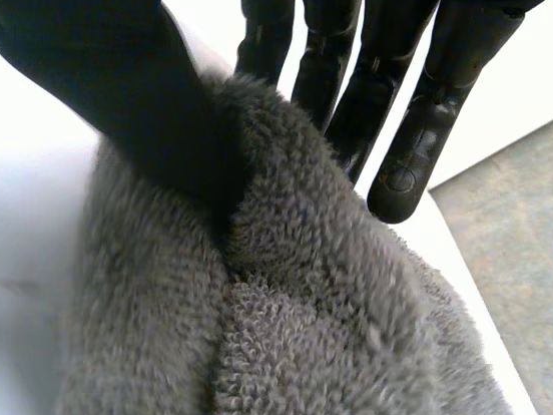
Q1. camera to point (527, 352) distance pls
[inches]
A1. 23.8in

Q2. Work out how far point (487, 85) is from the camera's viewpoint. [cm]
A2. 68.4cm

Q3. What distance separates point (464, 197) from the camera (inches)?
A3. 32.0in

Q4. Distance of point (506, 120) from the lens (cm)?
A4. 74.2cm

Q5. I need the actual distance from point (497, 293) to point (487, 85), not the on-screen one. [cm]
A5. 35.8cm

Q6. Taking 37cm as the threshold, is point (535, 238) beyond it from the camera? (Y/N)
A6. Y

